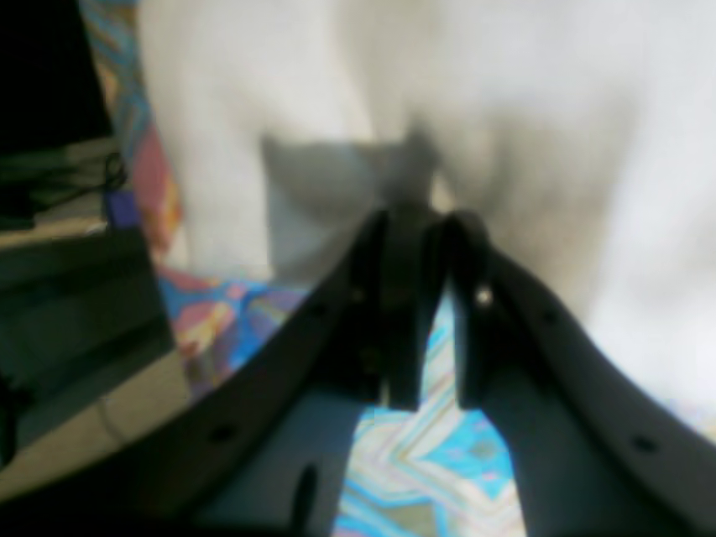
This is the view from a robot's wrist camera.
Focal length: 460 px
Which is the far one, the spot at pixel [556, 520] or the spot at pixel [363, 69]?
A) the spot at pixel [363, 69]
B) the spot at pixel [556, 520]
A) the spot at pixel [363, 69]
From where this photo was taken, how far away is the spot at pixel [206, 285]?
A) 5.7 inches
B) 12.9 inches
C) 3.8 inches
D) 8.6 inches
A) 5.7 inches
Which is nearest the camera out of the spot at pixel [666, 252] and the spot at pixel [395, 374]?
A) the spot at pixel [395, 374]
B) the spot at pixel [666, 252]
A) the spot at pixel [395, 374]
